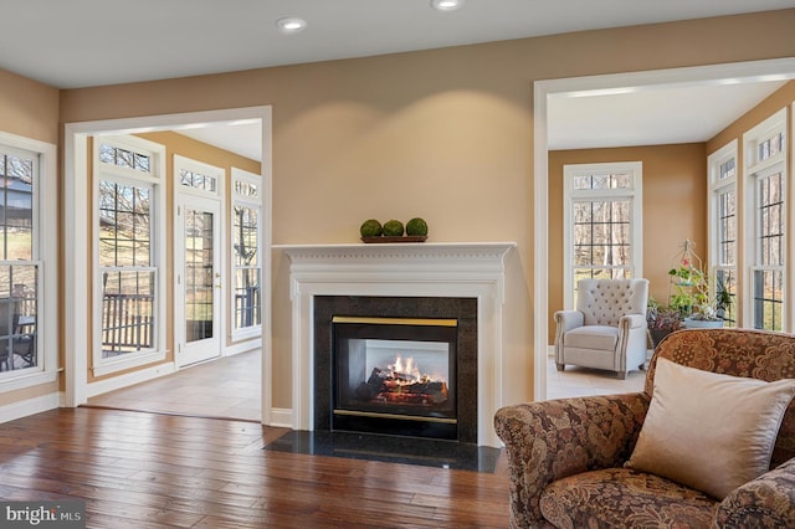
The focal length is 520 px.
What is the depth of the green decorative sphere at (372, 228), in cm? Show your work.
Opposite edges: (359, 229), (383, 229)
Actual size ≈ 15.8 cm
Size in pixels = 383 - 359 = 24 px
Distance = focal length * actual size / size in pixels = 520 * 15.8 / 24 = 342.3 cm
